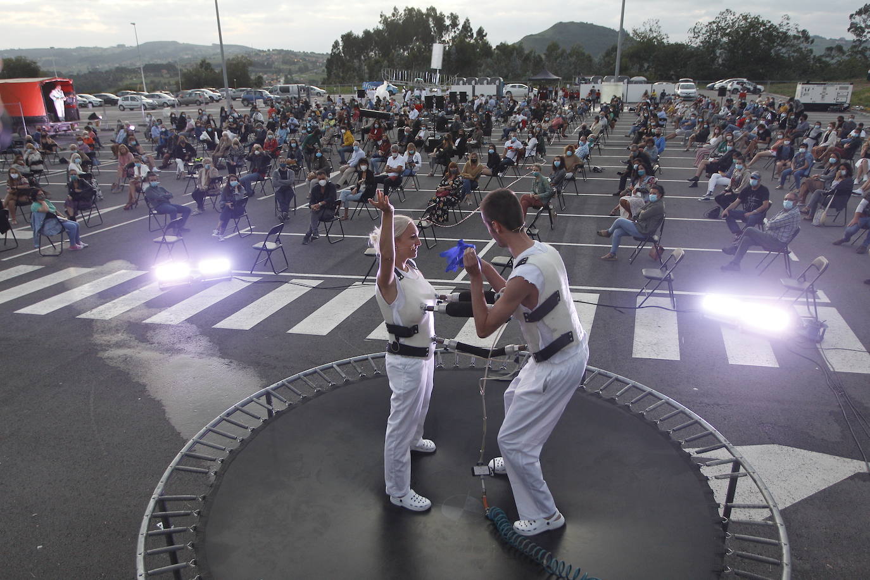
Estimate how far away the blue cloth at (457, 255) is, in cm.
450.8
